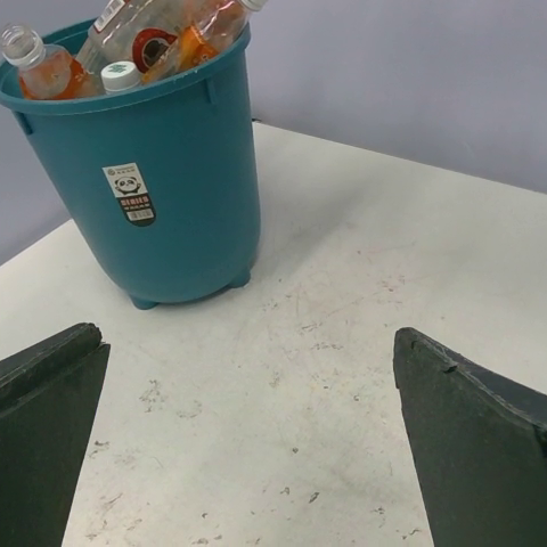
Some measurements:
The lateral move that lines the hand up with the orange-labelled bottle at column 220, row 33 is 3.5 cm left.
The left-right offset of the bin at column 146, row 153 with respect to the end effector is 9.6 cm left.
The axial distance from the jaws to the orange-labelled bottle at column 220, row 33 is 34.2 cm.
